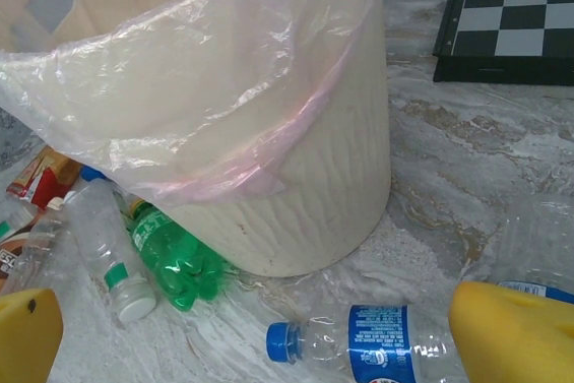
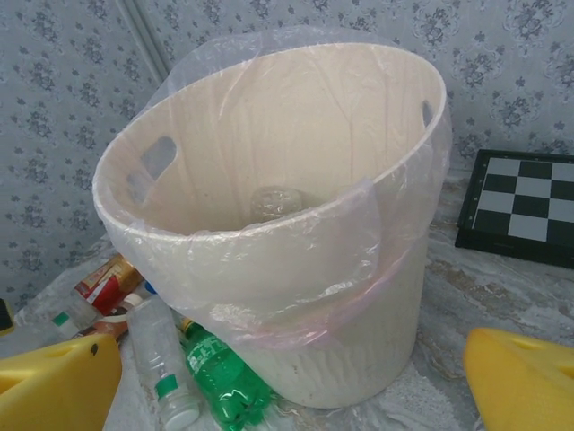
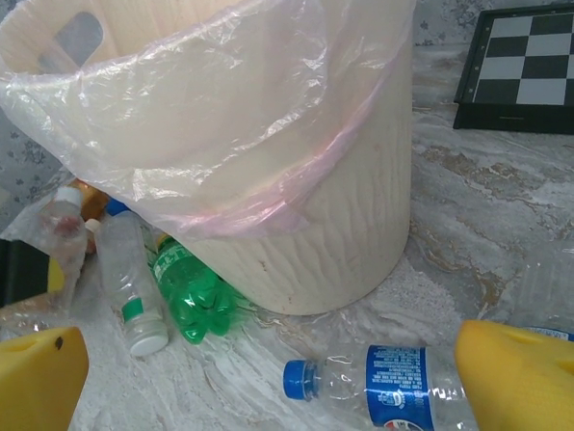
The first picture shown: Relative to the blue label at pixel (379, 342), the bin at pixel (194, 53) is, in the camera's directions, 11.0 cm left, 16.8 cm up and 11.8 cm back.
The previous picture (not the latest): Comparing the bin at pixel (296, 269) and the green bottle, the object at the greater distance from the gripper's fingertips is the green bottle.
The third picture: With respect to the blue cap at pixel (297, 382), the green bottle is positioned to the left in the frame.
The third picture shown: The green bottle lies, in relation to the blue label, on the left side of it in the image.
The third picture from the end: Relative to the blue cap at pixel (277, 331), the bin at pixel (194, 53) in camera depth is closer.
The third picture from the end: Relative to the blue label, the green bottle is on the left in the image.
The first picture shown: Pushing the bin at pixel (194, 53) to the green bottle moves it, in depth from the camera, farther
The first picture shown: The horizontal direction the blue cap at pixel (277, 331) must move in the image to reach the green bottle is left.
